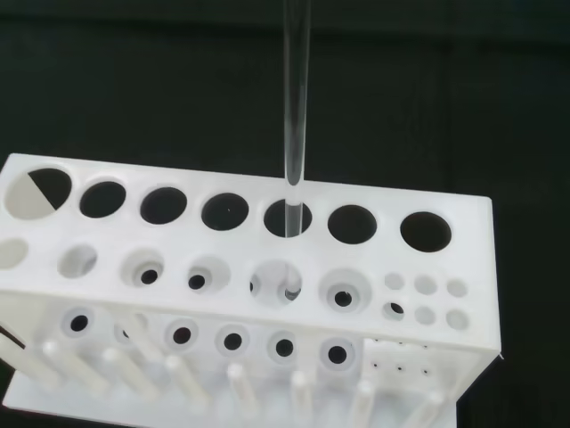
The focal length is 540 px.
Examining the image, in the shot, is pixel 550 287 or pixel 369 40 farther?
pixel 369 40

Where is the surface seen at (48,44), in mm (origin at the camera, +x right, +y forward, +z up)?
(-191, 439, 136)

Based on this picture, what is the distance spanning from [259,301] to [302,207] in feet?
0.16

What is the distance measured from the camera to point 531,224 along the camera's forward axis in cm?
33.5

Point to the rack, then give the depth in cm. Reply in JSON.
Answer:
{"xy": [240, 294], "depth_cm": 22.0}

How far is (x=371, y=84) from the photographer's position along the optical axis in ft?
1.32

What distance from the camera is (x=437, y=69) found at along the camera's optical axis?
0.41 metres

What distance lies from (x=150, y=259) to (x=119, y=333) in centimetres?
8.3

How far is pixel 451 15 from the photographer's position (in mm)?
441

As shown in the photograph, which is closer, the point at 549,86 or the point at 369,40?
the point at 549,86

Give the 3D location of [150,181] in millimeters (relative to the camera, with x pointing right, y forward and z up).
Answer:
(-64, 254, 15)

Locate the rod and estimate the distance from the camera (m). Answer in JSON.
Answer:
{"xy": [295, 116], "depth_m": 0.196}

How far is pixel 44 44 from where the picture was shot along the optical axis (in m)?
0.44

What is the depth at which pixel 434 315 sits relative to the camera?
0.701 feet

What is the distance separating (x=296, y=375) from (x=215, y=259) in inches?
2.31

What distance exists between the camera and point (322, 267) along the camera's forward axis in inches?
8.90

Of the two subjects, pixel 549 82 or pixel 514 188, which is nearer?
pixel 514 188

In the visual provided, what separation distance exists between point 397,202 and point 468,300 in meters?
0.05

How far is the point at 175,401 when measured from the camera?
279 mm
